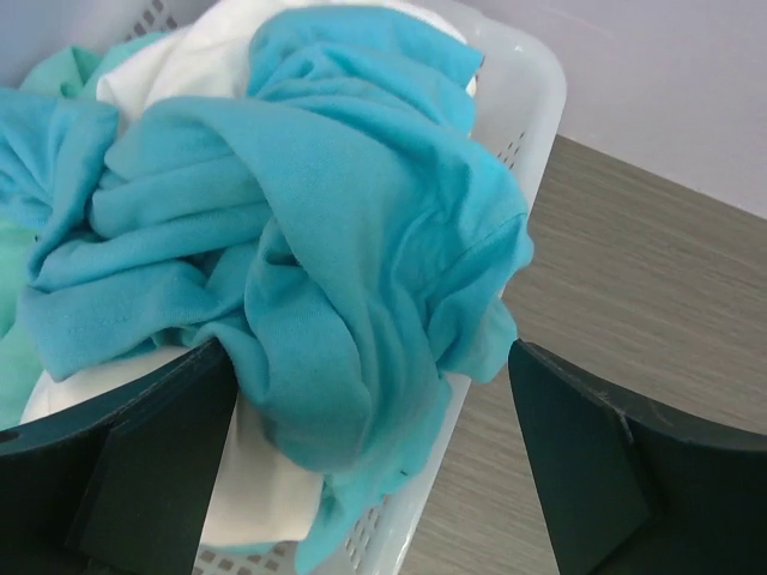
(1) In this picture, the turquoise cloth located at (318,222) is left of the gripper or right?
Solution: The answer is left.
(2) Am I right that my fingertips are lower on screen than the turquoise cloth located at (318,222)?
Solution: Yes.
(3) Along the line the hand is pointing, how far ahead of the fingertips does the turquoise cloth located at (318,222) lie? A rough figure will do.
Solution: Something like 2 centimeters.
